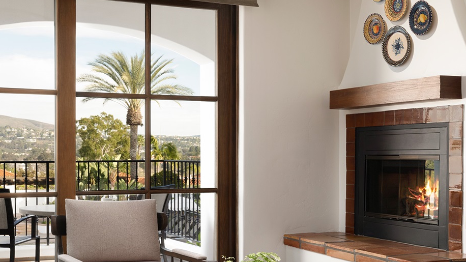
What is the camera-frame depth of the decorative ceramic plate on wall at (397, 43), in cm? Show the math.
Edges: (397, 25), (397, 65)
True size parallel to the image plane ≈ 25.6 cm
Size in the image = 65 - 25 = 40 px
Focal length ≈ 670 px
Distance from the camera = focal length * true size / size in the image = 670 * 25.6 / 40 = 428.8 cm
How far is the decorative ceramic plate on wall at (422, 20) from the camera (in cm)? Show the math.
Edges: (421, 0), (421, 35)
True size parallel to the image plane ≈ 21.3 cm
Size in the image = 35 - 0 = 35 px
Distance from the camera = focal length * true size / size in the image = 670 * 21.3 / 35 = 407.7 cm
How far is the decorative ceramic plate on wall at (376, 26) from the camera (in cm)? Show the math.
Edges: (375, 12), (375, 44)
True size parallel to the image plane ≈ 21.1 cm
Size in the image = 44 - 12 = 32 px
Distance from the camera = focal length * true size / size in the image = 670 * 21.1 / 32 = 441.8 cm
